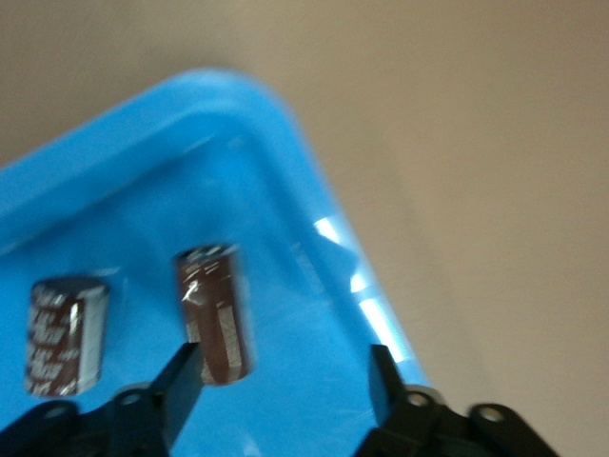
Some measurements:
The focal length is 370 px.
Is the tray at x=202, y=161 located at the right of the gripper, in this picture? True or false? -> false
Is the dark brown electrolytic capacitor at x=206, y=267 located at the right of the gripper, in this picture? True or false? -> false
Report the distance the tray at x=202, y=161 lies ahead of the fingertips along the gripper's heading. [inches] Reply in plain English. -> To be level with the tray at x=202, y=161, the gripper must still advance 0.5 in.
